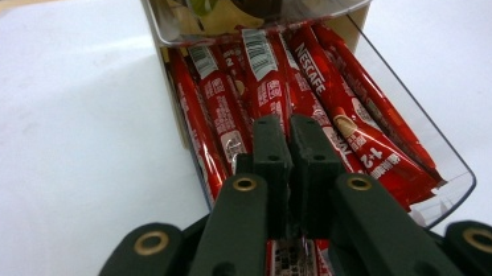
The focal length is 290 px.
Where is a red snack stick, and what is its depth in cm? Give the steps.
Location: (197, 119)
Edge pixels: (186, 128), (210, 121)
Span in pixels = sqrt((210 - 186)^2 + (128 - 121)^2) = 25 px
Real span ≈ 1.3 cm
Depth = focal length * real span / span in pixels = 290 * 1.3 / 25 = 15.1 cm
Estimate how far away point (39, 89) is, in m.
0.27
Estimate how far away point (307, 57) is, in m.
0.18
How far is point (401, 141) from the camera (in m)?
0.15
